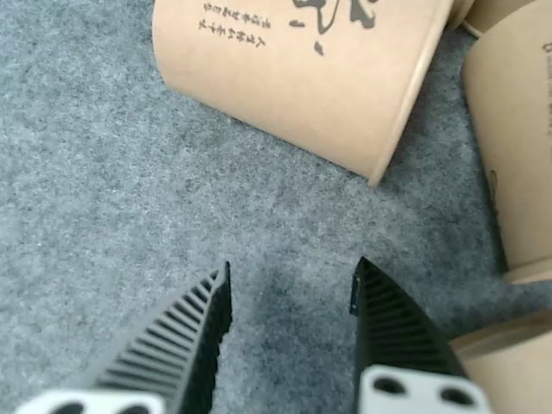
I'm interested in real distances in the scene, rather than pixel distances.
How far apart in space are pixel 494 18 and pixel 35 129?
222 millimetres

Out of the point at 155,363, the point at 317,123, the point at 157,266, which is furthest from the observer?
the point at 157,266

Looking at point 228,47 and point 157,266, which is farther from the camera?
point 157,266

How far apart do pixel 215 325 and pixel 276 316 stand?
0.219ft

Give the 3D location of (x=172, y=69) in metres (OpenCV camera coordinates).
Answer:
(-0.037, -0.050, 0.151)

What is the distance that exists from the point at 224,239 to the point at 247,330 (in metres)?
0.041

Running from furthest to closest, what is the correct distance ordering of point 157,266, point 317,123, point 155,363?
point 157,266 → point 317,123 → point 155,363

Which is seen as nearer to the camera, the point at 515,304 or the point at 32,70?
the point at 515,304

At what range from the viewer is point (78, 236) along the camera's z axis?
0.189 metres

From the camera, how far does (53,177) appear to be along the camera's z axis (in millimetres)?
196

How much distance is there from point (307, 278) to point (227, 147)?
7.1 cm

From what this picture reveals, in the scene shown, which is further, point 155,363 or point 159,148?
point 159,148

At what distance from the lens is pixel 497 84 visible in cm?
13.8

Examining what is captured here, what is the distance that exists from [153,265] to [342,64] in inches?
4.77

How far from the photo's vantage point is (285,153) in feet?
0.597

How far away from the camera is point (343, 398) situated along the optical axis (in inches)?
6.17

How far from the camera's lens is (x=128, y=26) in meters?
0.206

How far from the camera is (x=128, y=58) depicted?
0.663ft

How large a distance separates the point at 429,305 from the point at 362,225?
0.135 feet

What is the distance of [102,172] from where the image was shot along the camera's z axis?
0.633 ft

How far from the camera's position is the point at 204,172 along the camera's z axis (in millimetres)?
186

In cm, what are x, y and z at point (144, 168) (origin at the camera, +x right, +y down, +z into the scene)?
(-6.0, -1.5, 19.0)

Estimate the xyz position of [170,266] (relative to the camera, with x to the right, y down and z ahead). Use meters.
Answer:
(-0.045, 0.030, 0.180)
